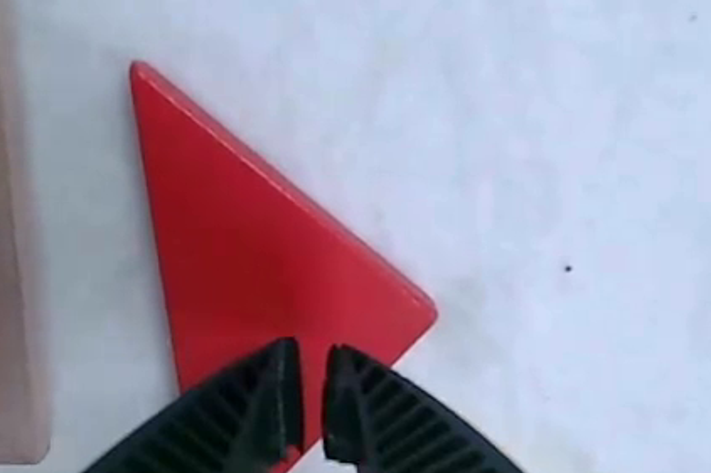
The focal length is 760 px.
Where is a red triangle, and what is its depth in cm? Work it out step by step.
Location: (258, 265)
Edges: (170, 330), (291, 184)
Span in the image = √((291 − 170)² + (330 − 184)²) = 190 px
Physical span ≈ 3.5 cm
Distance from the camera = focal length × physical span / span in the image = 760 × 3.5 / 190 = 14.0 cm
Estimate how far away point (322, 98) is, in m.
0.133
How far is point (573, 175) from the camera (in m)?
0.137
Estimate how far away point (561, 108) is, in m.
0.133
